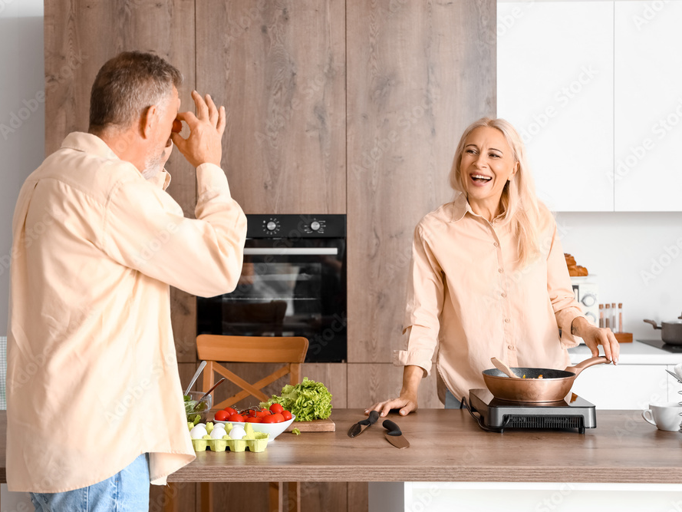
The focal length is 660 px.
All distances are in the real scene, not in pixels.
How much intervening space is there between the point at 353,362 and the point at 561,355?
1.12 meters

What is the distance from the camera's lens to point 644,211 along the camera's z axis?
339cm

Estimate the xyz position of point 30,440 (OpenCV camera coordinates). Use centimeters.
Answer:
(-52, 31, 110)

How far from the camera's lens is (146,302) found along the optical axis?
1153 mm

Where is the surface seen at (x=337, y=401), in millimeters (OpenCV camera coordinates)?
(-14, 661, 2988)

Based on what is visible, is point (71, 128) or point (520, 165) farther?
point (71, 128)

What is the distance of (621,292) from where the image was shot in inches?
145

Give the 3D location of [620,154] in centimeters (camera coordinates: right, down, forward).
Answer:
(139, -51, 328)

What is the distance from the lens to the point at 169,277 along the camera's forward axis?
1141mm

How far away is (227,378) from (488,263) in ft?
3.31

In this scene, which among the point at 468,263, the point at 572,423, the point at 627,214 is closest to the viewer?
the point at 572,423

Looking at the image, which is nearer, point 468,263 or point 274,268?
point 468,263

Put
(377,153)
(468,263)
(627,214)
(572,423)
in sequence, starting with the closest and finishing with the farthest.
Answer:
(572,423) < (468,263) < (377,153) < (627,214)

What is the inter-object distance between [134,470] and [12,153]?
283 cm

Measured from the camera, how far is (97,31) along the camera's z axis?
298 cm

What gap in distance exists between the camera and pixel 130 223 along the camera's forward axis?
3.58 ft

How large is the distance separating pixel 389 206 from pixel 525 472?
1785 mm

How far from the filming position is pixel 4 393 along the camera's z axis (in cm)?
257

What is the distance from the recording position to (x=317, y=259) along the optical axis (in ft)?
9.86

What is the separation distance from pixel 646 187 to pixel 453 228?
1.70 metres

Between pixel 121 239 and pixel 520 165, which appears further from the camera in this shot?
pixel 520 165

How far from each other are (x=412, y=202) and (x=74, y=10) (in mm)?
1755

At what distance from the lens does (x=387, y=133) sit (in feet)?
9.75
